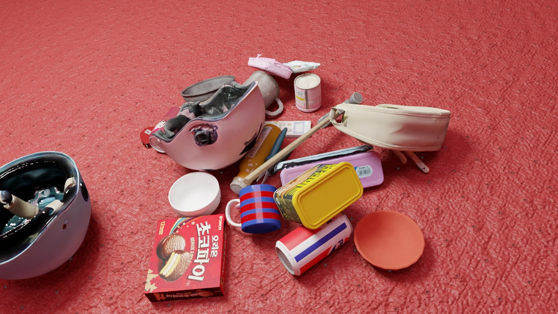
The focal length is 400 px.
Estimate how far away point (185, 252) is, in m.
0.73
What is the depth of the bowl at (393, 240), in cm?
72.3
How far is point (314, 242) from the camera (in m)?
0.69
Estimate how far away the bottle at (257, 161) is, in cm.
89.0
